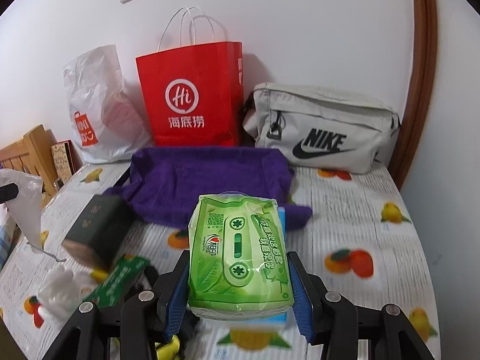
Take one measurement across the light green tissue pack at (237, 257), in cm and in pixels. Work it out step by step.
Real size ≈ 5.0 cm
Opposite edges: (190, 257), (286, 257)
Size in the image = 286 - 190 = 96 px
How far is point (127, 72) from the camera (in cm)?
49.3
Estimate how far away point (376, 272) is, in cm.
26.1
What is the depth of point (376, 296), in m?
0.232
